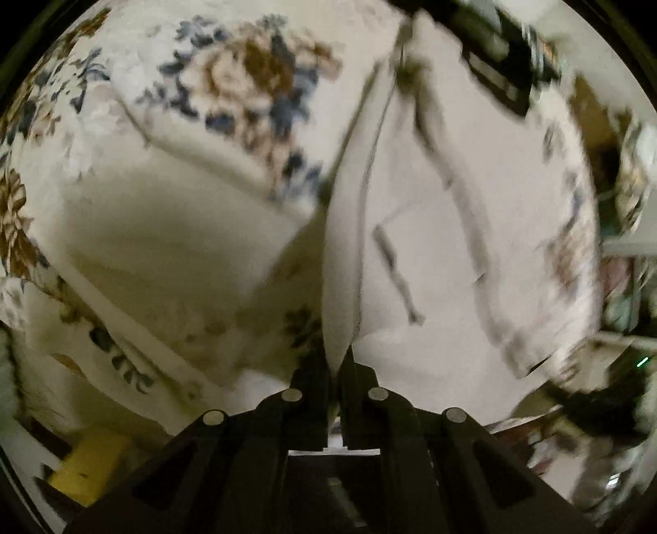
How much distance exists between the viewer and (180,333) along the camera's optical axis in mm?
112

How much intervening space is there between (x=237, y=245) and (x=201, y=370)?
2.67 inches

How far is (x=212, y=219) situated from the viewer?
0.111m

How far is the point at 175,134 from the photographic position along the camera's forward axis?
0.100 m

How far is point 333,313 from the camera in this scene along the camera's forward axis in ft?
0.350

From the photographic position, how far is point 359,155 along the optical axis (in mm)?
105

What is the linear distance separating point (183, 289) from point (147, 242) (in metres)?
0.034

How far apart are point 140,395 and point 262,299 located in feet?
0.336

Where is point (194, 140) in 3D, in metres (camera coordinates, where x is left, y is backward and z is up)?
(0.071, -0.103, 0.072)

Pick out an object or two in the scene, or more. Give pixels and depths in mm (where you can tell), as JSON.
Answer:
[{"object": "pale beige garment", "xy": [431, 255]}, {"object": "floral blanket", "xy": [172, 214], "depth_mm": 107}]

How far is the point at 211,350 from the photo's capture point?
0.114m

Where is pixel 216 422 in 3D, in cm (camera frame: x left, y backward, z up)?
(3.1, -5.6, -4.0)

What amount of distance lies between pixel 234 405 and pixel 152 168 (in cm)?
13.4

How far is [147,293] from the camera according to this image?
0.108m

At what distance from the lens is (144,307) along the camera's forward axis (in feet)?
0.354
